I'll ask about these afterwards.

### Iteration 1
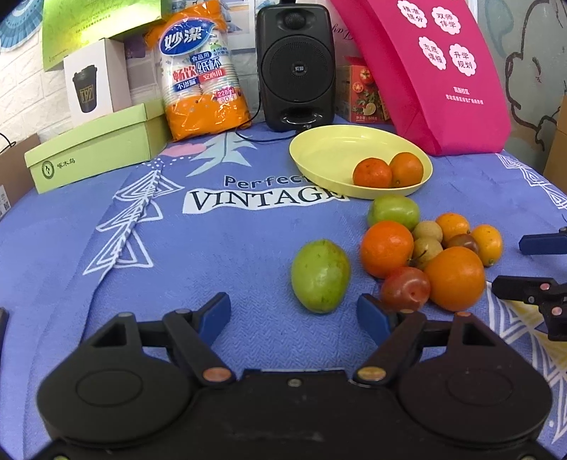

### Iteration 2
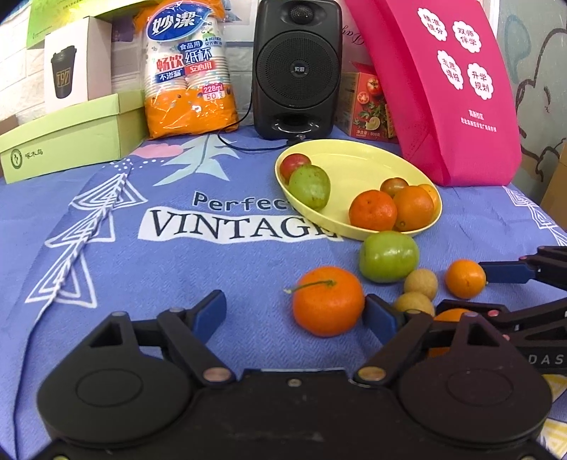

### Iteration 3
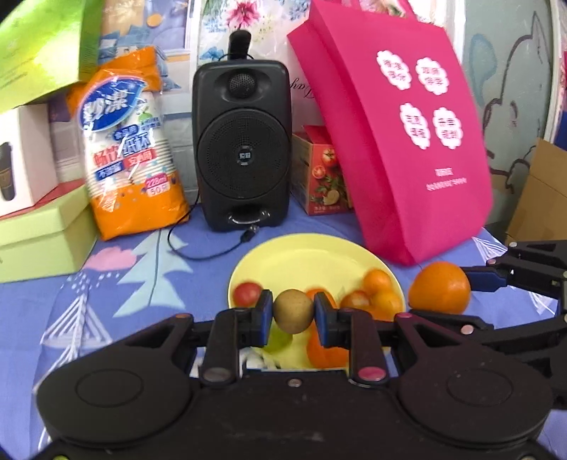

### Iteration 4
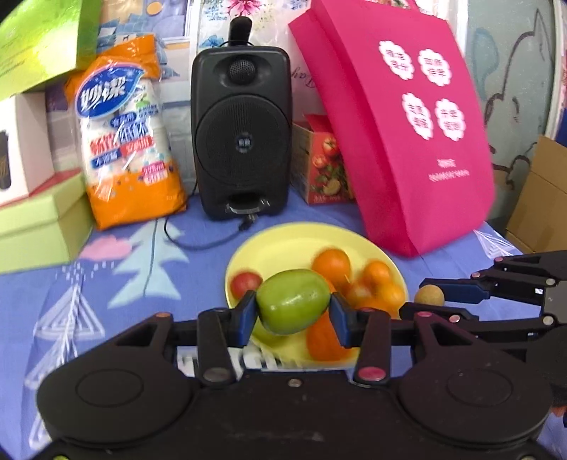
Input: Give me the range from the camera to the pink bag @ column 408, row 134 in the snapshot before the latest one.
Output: The depth is 31.6 centimeters.
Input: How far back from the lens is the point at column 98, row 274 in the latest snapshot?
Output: Maybe 25.0 centimeters.
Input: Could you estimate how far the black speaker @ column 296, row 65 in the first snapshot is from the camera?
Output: Around 36.1 centimeters.
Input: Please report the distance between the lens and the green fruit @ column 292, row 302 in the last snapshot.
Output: The green fruit @ column 292, row 302 in the last snapshot sits about 13.1 centimeters away.
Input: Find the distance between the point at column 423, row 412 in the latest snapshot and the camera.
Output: Around 4.3 centimeters.
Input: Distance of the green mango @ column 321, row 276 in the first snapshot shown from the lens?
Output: The depth is 15.1 centimeters.
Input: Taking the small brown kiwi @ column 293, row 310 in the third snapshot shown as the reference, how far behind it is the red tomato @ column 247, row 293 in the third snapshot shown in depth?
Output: Approximately 10.3 centimeters.
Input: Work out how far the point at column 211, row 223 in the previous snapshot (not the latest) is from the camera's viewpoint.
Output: 35.3 centimeters.
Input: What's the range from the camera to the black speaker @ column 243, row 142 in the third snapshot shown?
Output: Somewhere near 30.5 centimeters.
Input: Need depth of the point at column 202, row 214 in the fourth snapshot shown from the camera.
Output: About 36.8 centimeters from the camera.
